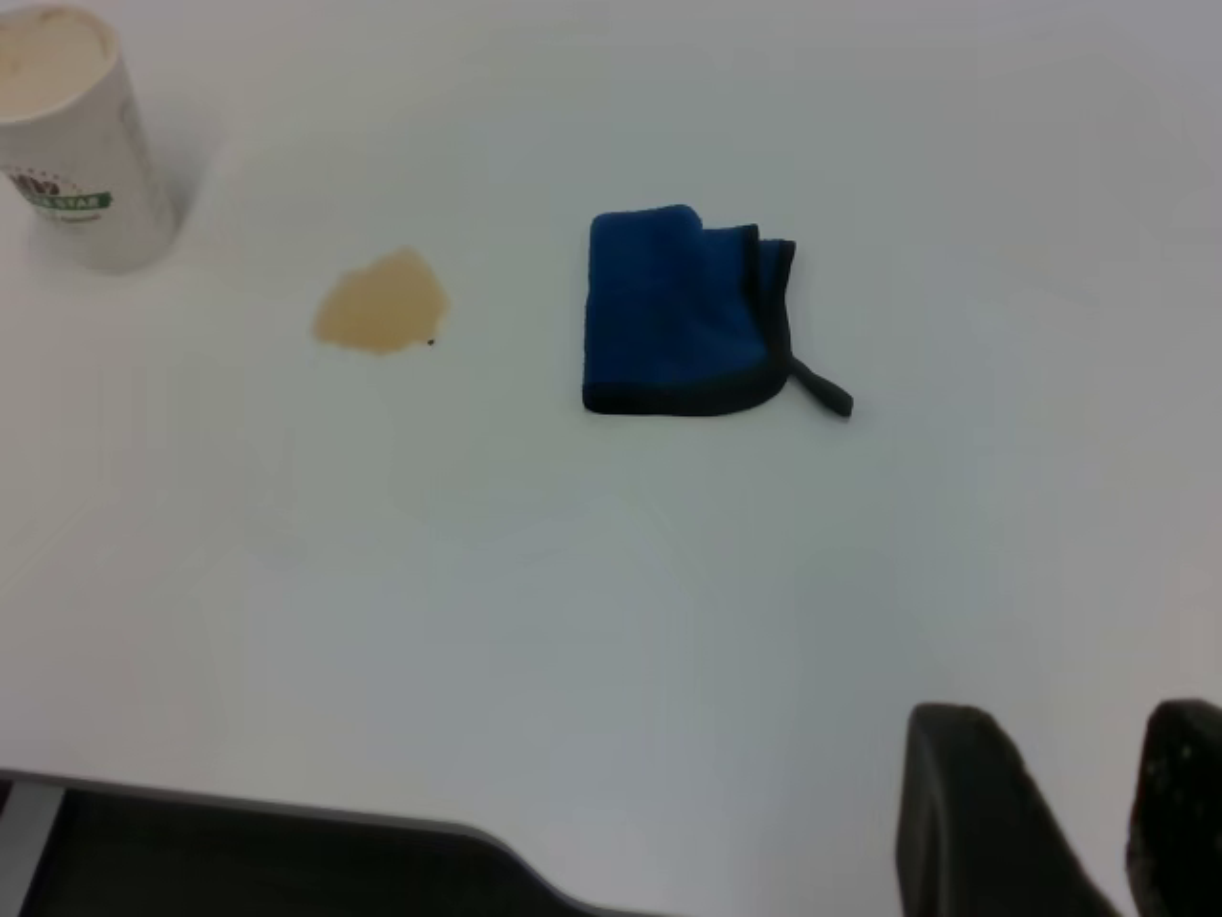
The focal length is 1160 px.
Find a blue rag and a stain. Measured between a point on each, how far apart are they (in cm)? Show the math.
Blue rag: pixel (684, 306), depth ≈ 59.2 cm
Stain: pixel (384, 306), depth ≈ 61.4 cm
Difference in the image plane ≈ 15.7 cm
Depth difference = 61.4 − 59.2 = 2.2 cm
Straight-line distance = √(difference in the image plane² + depth difference²) = √(15.7² + 2.2²) = 15.9 cm
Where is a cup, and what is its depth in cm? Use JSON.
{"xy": [73, 148], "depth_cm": 55.1}
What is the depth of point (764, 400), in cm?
57.2
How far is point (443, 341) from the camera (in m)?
0.60
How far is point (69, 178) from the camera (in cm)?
56.4
